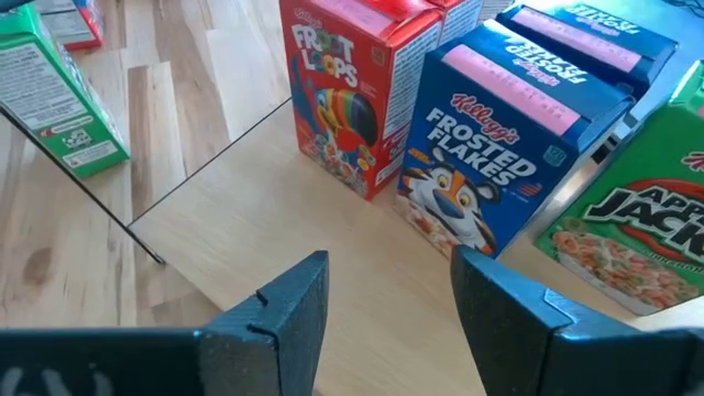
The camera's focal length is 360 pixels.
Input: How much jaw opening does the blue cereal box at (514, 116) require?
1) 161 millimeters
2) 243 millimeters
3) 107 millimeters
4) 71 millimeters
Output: 4
